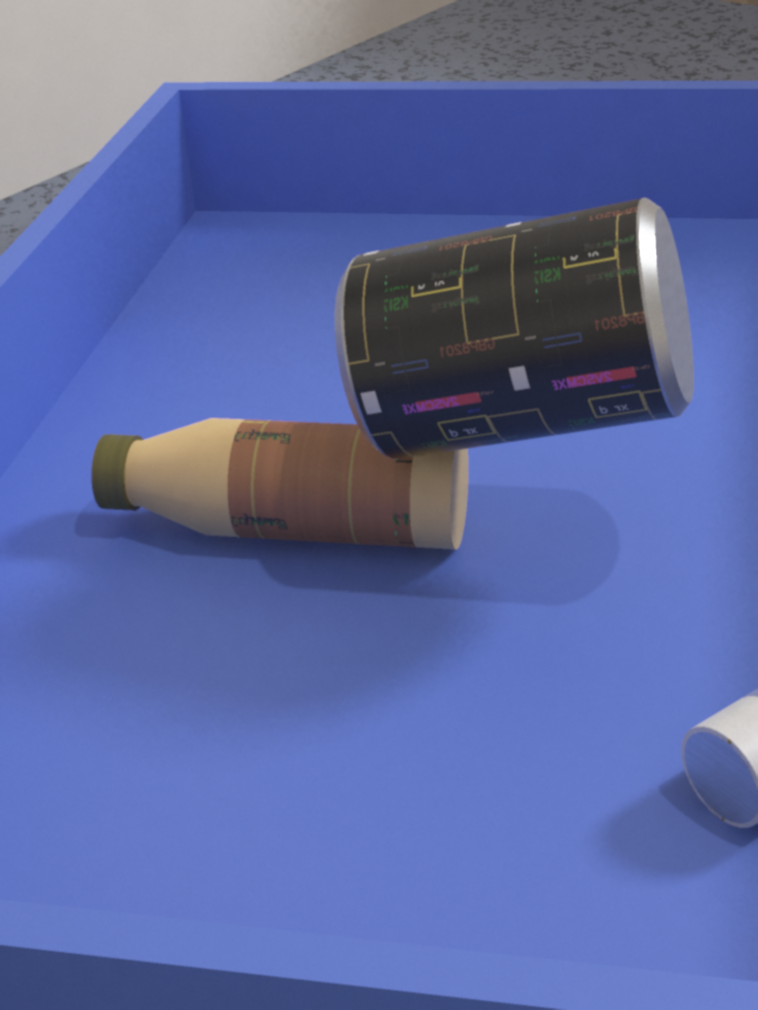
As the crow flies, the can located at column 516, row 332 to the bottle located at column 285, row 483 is 4.7 in.
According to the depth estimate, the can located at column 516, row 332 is 19.3 in from the camera.
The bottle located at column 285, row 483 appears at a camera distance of 22.3 in.
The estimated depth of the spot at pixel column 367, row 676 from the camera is 20.6 in.
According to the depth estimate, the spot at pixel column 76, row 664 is 21.2 in from the camera.
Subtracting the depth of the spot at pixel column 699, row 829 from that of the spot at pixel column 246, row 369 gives 10.4 in.
